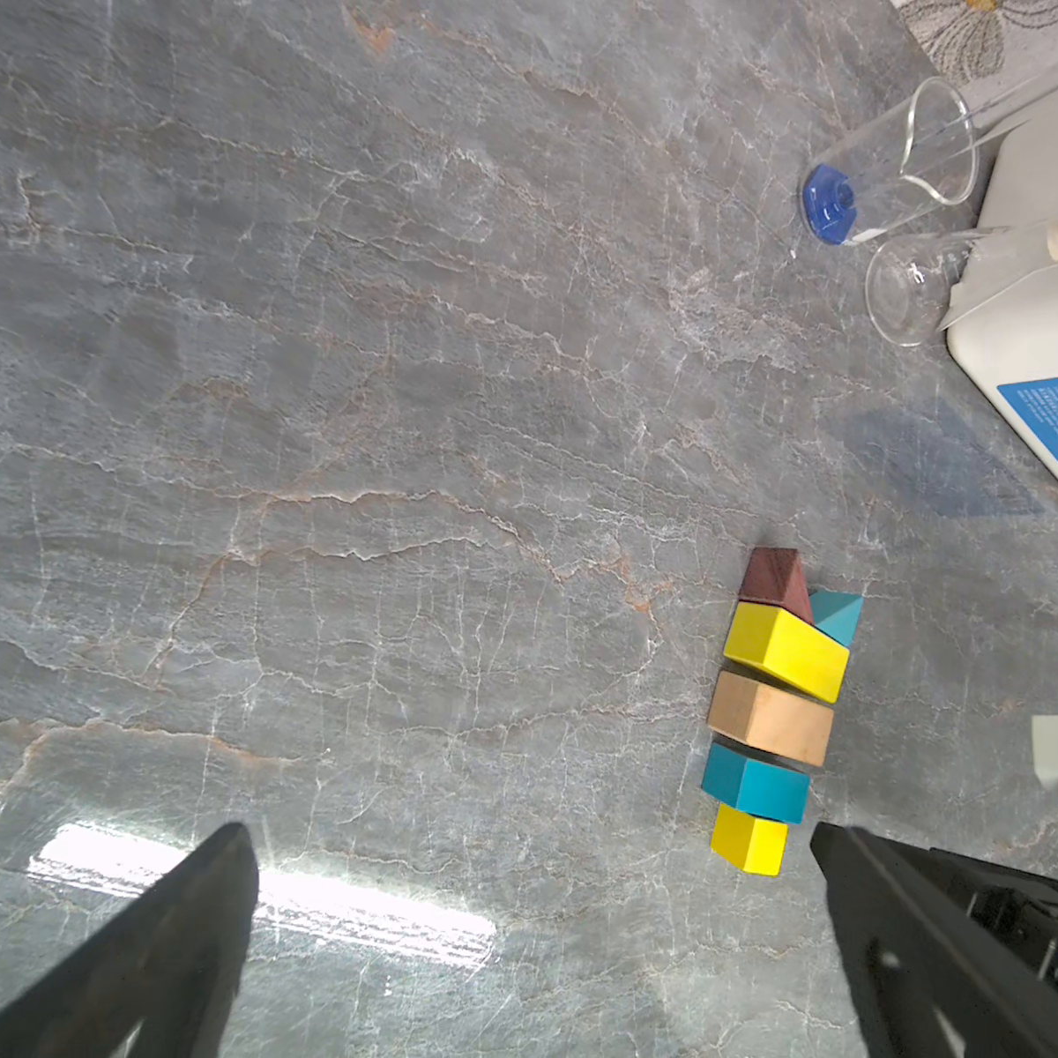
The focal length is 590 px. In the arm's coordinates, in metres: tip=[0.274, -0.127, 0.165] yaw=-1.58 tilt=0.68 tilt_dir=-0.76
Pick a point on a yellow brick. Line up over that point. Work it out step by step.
Yellow brick: pixel (775, 641)
Going straight down, the gripper lands at: (342, 666)
Error right in the picture ≈ 0.203 m
Error up in the picture ≈ -0.003 m
Picture right, in the arm's axes = (cos(yaw), sin(yaw)) = (cos(-1.58), sin(-1.58)) = (-0.009, -1.000)
Picture up, in the arm's axes = (-sin(yaw), cos(yaw)) = (1.000, -0.009)
Move = error right × picture right + error up × picture up = 0.203 × (-0.009, -1.000) + (-0.003) × (1.000, -0.009) = (-0.005, -0.203) m
Target = tip + move = (0.274, -0.127) + (-0.005, -0.203) = (0.269, -0.330) m
Length of the move = √((-0.005)² + (-0.203)²) = 0.203 m
Lined up before the move (within 0.02 m)? 0.203 ≥ 0.02, so no
